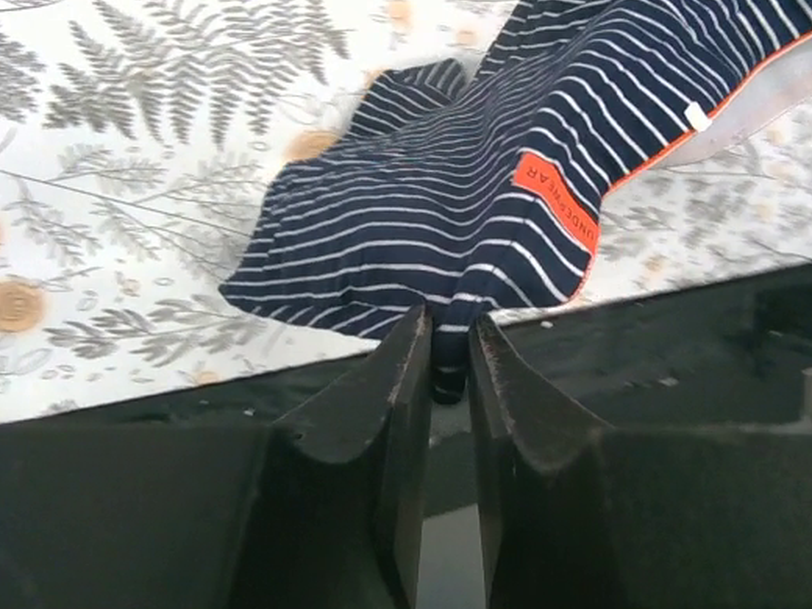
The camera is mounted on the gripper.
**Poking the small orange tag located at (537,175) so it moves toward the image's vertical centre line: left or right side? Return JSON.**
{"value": "right"}

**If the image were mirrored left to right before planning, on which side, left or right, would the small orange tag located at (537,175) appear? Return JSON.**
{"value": "left"}

